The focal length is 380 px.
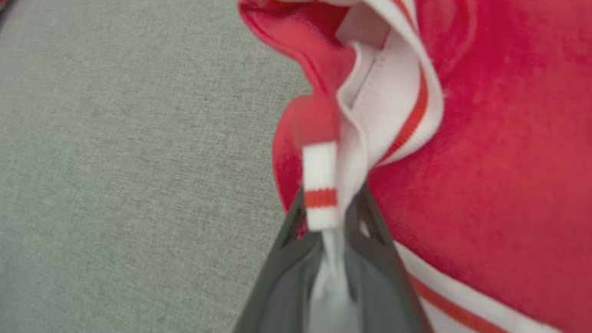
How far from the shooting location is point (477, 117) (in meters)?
0.122

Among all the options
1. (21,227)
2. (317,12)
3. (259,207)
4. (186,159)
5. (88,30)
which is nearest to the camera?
(317,12)

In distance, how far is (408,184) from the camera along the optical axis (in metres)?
0.127

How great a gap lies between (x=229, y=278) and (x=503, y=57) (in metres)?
0.135

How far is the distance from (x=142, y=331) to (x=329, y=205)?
0.144m

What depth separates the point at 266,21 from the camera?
0.099 m

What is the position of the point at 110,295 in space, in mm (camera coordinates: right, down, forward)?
(-93, 65, 196)

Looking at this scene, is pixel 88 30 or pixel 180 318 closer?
pixel 180 318

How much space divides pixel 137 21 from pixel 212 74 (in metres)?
0.095

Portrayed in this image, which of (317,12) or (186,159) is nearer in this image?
(317,12)

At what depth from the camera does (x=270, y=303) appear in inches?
2.66

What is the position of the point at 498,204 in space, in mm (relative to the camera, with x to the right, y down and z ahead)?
(63, 12, 114)

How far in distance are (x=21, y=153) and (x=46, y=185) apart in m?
0.053

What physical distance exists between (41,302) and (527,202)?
0.837 feet

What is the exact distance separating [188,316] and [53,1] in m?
0.324

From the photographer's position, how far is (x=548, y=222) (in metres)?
0.107

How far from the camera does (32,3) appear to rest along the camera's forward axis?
1.208ft

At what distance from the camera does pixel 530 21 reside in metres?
0.121

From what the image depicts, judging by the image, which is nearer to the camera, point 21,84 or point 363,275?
point 363,275

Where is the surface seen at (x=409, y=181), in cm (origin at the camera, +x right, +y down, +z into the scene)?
(3.9, 0.5, 12.7)

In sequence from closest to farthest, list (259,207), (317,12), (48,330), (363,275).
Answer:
(363,275) < (317,12) < (259,207) < (48,330)

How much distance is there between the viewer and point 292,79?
176 mm

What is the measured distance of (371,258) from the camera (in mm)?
73
